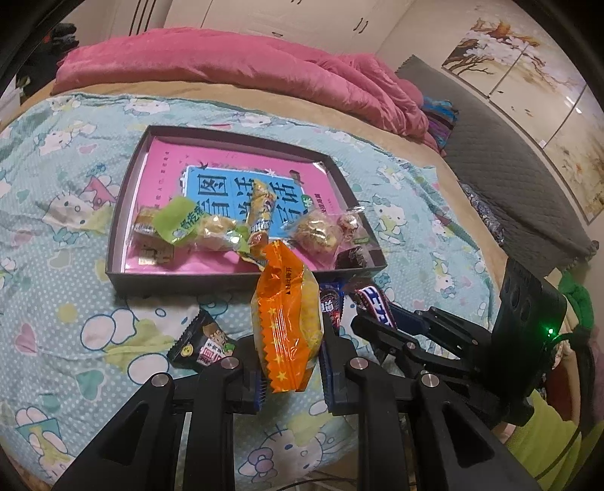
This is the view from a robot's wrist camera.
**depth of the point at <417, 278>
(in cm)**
34.1 cm

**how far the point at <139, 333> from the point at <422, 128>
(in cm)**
141.1 cm

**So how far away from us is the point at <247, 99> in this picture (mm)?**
447 mm

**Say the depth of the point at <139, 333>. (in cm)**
14.9 cm

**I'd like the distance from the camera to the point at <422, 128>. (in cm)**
99.8 cm

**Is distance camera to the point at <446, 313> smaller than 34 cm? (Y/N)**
Y

